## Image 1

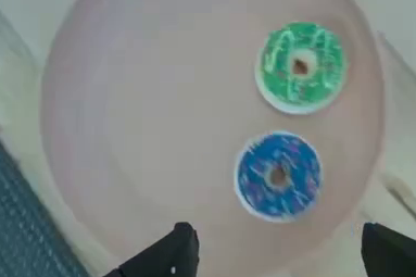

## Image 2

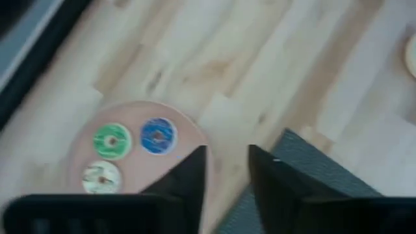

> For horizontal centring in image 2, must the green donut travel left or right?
Right.
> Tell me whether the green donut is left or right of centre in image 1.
Right.
